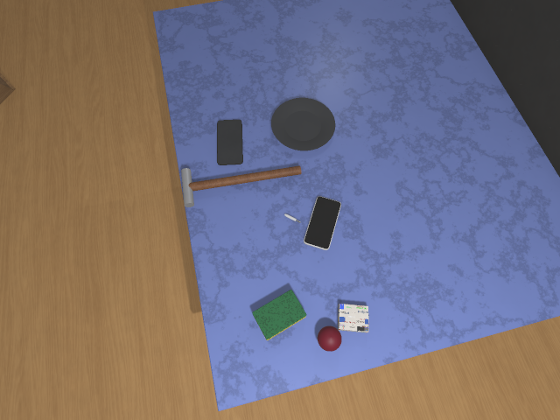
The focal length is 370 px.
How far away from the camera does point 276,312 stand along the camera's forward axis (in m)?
0.89

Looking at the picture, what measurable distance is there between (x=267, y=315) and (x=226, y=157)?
0.47 metres

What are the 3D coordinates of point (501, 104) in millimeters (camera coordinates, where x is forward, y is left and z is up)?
(1181, -702, 334)

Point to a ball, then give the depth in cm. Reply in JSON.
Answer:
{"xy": [329, 339], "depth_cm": 84.5}

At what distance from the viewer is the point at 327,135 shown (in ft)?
3.66

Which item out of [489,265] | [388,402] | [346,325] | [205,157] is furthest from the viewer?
[388,402]

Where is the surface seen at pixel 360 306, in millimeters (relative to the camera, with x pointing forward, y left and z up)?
(908, -197, -235)

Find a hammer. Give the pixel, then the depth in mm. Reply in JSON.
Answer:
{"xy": [229, 180], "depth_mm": 1039}

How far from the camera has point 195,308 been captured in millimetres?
1673

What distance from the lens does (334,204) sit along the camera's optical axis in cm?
103.0

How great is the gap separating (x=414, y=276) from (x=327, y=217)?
0.881 ft

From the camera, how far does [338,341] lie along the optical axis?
0.85m

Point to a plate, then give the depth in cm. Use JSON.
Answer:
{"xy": [303, 124], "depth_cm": 114.0}

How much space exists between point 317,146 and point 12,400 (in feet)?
5.24

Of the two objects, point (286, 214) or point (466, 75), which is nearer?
point (286, 214)

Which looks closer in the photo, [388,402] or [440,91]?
[440,91]

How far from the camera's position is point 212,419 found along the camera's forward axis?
1.50 meters

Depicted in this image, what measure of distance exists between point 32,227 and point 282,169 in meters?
1.45

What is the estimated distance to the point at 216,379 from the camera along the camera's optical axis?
2.827ft

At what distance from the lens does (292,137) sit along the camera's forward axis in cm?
112.1

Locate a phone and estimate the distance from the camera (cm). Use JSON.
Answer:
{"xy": [322, 223], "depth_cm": 100.8}
